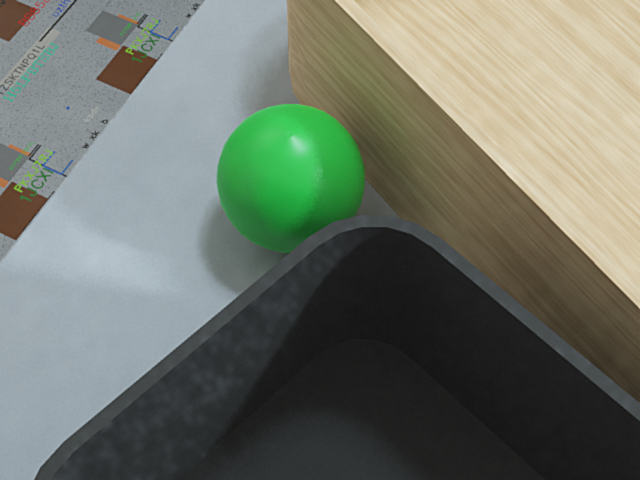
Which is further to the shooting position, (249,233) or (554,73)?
(554,73)

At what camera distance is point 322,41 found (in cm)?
37.0

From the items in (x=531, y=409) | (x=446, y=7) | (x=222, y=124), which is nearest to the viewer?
(x=531, y=409)

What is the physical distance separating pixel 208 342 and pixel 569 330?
125 mm

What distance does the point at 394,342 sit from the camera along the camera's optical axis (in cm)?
36.0

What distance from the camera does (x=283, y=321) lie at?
1.021 ft

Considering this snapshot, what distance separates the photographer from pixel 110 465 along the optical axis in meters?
0.28

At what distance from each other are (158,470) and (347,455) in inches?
2.66

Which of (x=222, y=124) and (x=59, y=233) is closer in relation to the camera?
(x=59, y=233)

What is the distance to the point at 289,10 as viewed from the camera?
1.282 feet

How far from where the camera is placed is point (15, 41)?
62.07 inches

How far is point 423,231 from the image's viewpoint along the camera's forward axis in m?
0.29

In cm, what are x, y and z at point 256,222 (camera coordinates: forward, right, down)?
(35.2, -2.3, -0.6)

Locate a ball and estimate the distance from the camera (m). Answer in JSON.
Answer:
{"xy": [289, 175], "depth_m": 0.342}

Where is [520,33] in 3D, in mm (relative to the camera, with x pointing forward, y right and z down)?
(443, 92, -94)

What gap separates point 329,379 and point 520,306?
9.8 cm

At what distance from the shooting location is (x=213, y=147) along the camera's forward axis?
413mm

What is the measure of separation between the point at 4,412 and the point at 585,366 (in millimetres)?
207
